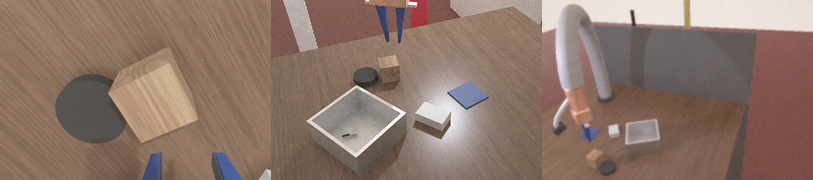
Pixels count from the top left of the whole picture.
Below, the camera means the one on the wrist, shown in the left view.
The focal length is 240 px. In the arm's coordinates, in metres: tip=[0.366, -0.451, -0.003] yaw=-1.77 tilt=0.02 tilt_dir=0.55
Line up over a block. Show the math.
Block: pixel (153, 96)
Where the gripper would land: (179, 103)
Gap right in the picture ≈ -0.016 m
Gap up in the picture ≈ 0.005 m
Picture right, in the arm's axes = (cos(yaw), sin(yaw)) = (cos(-1.77), sin(-1.77)) = (-0.198, -0.980)
Picture up, in the arm's axes = (-sin(yaw), cos(yaw)) = (0.980, -0.198)
Move = gap right × picture right + gap up × picture up = -0.016 × (-0.198, -0.980) + 0.005 × (0.980, -0.198) = (0.008, 0.015) m
Target = tip + move = (0.366, -0.451) + (0.008, 0.015) = (0.374, -0.436) m
Distance to move = √(0.008² + 0.015²) = 0.017 m
Already lined up (within 0.02 m)? 0.017 < 0.02, so yes
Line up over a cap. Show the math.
Cap: pixel (89, 110)
Where the gripper would land: (179, 103)
Gap right in the picture ≈ -0.069 m
Gap up in the picture ≈ -0.020 m
Picture right, in the arm's axes = (cos(yaw), sin(yaw)) = (cos(-1.77), sin(-1.77)) = (-0.198, -0.980)
Picture up, in the arm's axes = (-sin(yaw), cos(yaw)) = (0.980, -0.198)
Move = gap right × picture right + gap up × picture up = -0.069 × (-0.198, -0.980) + (-0.020) × (0.980, -0.198) = (-0.006, 0.072) m
Target = tip + move = (0.366, -0.451) + (-0.006, 0.072) = (0.360, -0.379) m
Distance to move = √((-0.006)² + 0.072²) = 0.072 m
Already lined up (within 0.02 m)? 0.072 ≥ 0.02, so no
